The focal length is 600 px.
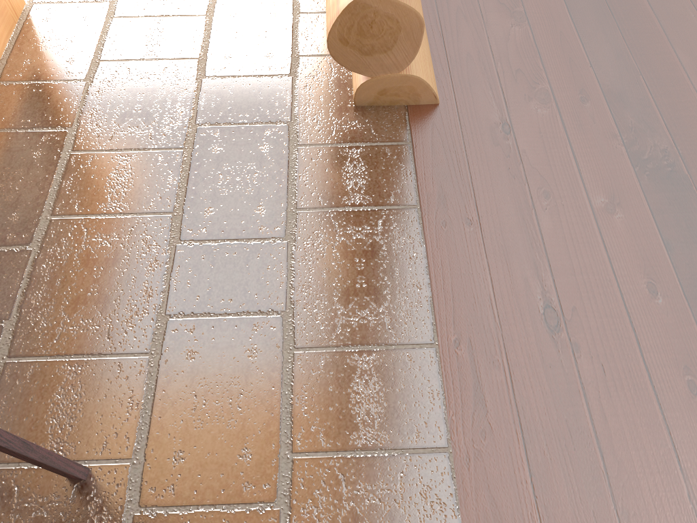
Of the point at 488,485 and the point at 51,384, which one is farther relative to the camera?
the point at 51,384

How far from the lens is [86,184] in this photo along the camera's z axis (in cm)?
209

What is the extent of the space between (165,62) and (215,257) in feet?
3.37

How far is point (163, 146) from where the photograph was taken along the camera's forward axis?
220 cm

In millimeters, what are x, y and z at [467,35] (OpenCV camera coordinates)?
(508, -963, 2568)

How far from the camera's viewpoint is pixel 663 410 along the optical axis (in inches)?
64.1

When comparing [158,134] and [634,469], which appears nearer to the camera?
[634,469]

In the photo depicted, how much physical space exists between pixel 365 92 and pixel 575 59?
913 millimetres

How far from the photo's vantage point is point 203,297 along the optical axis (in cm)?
183

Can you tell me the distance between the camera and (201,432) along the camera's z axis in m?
1.60

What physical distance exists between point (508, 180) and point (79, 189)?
1.48 m

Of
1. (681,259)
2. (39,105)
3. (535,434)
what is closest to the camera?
(535,434)

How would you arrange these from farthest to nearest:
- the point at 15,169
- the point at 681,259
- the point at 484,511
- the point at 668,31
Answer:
the point at 668,31
the point at 15,169
the point at 681,259
the point at 484,511

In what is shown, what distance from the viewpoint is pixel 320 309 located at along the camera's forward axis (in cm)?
181

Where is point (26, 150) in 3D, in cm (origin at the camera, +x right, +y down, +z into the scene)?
(-117, -40, 219)

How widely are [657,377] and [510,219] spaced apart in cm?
65

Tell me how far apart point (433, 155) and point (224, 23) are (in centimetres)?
116

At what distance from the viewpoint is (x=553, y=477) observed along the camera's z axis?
5.02 ft

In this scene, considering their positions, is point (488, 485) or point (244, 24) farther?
point (244, 24)

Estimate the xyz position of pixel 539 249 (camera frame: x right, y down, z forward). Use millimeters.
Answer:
(611, -38, 1930)

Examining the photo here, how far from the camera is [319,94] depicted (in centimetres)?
236

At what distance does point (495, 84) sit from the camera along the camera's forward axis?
7.83ft

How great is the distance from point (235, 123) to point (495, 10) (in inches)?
50.8
